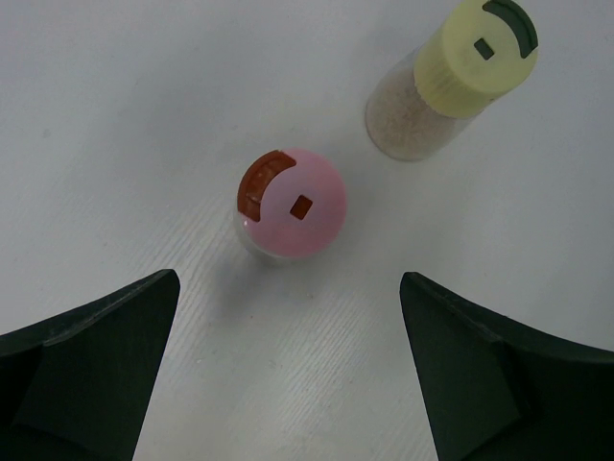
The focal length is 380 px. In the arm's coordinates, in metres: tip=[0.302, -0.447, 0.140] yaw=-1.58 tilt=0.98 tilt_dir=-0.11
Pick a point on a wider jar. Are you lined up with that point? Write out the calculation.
Wider jar: at (481, 55)
Where the gripper would land, going straight down: (271, 275)
Gap right in the picture ~ 0.086 m
Gap up in the picture ~ 0.102 m
Picture right, in the arm's axes = (cos(yaw), sin(yaw)) = (cos(-1.58), sin(-1.58)) = (-0.009, -1.000)
Picture up, in the arm's axes = (-sin(yaw), cos(yaw)) = (1.000, -0.009)
Move = gap right * picture right + gap up * picture up = 0.086 * (-0.009, -1.000) + 0.102 * (1.000, -0.009) = (0.101, -0.087) m
New position = tip + move = (0.302, -0.447) + (0.101, -0.087) = (0.403, -0.534) m
Distance to move = sqrt(0.101**2 + (-0.087)**2) = 0.133 m
Lined up (within 0.02 m)? 0.133 >= 0.02, so no
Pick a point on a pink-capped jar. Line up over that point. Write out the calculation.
Pink-capped jar: at (291, 208)
Where the gripper would land, going straight down: (271, 275)
Gap right in the picture ~ 0.001 m
Gap up in the picture ~ 0.029 m
Picture right, in the arm's axes = (cos(yaw), sin(yaw)) = (cos(-1.58), sin(-1.58)) = (-0.009, -1.000)
Picture up, in the arm's axes = (-sin(yaw), cos(yaw)) = (1.000, -0.009)
Move = gap right * picture right + gap up * picture up = 0.001 * (-0.009, -1.000) + 0.029 * (1.000, -0.009) = (0.029, -0.001) m
New position = tip + move = (0.302, -0.447) + (0.029, -0.001) = (0.331, -0.448) m
Distance to move = sqrt(0.029**2 + (-0.001)**2) = 0.029 m
Lined up before moving (within 0.02 m)? 0.029 >= 0.02, so no
